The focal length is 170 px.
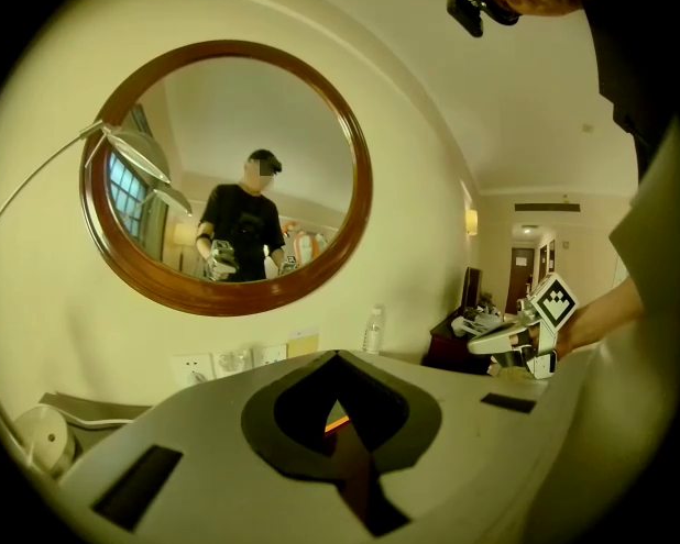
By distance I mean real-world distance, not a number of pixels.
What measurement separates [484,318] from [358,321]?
1245 millimetres

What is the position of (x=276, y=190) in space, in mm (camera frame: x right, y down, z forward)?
(-153, -198, 362)

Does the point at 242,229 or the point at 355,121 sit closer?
the point at 242,229

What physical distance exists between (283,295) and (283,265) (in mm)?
71

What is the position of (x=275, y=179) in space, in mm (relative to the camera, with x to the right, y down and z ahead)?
(-156, -226, 356)

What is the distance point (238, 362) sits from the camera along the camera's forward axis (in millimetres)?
294

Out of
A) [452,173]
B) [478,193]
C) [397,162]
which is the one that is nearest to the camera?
[397,162]

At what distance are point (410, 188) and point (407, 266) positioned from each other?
0.409 m

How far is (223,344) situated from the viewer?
319 mm

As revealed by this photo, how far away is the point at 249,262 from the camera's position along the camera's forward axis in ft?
1.104

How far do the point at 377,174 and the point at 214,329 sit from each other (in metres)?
0.736

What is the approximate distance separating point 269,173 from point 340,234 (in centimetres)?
25.6

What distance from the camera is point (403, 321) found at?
83.4 cm

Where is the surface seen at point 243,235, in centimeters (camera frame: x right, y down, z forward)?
(-21.0, -7.9, 32.6)

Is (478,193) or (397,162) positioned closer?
(397,162)

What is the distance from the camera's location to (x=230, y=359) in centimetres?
28.4

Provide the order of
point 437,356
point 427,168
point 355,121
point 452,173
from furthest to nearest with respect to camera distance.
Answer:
point 452,173 → point 437,356 → point 427,168 → point 355,121

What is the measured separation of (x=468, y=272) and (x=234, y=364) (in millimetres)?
1483

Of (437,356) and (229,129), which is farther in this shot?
(437,356)

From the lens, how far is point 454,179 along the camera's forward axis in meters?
1.405

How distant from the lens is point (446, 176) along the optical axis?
1.201 meters

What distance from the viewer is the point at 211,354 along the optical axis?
0.979 ft

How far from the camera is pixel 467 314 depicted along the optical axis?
1.257 meters
